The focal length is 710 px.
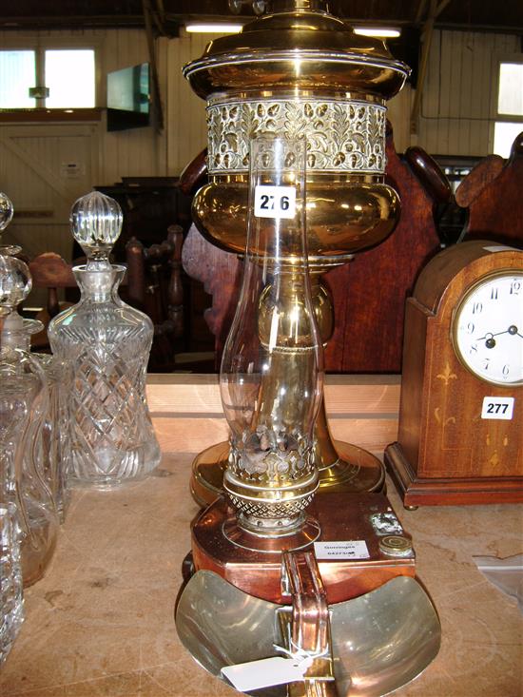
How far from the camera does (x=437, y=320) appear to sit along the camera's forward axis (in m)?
0.78

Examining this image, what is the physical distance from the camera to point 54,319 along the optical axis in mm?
865

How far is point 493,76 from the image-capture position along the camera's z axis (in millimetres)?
6590

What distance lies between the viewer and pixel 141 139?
695 centimetres

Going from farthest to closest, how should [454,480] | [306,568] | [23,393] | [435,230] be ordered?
1. [435,230]
2. [454,480]
3. [23,393]
4. [306,568]

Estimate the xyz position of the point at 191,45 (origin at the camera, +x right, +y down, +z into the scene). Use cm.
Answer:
(-65, -284, 660)

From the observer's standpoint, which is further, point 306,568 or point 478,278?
point 478,278

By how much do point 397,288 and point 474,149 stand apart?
548cm

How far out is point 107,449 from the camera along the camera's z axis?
2.87 ft

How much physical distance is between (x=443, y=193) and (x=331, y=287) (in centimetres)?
34

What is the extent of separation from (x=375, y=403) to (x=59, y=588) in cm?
51

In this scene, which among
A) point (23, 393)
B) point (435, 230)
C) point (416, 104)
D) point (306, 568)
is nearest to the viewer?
point (306, 568)

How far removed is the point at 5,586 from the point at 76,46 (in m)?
7.20

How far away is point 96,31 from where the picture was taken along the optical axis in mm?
6781

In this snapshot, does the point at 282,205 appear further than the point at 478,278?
No

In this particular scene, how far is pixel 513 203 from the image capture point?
156cm

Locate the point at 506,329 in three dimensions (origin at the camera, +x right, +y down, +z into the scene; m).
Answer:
(0.27, -0.02, 0.78)

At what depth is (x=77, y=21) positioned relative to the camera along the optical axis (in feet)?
21.7

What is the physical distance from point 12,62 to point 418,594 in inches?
296

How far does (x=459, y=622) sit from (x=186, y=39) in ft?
22.2

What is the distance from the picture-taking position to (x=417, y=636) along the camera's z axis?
0.58 meters

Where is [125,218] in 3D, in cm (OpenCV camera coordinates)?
(-106, -102, 552)
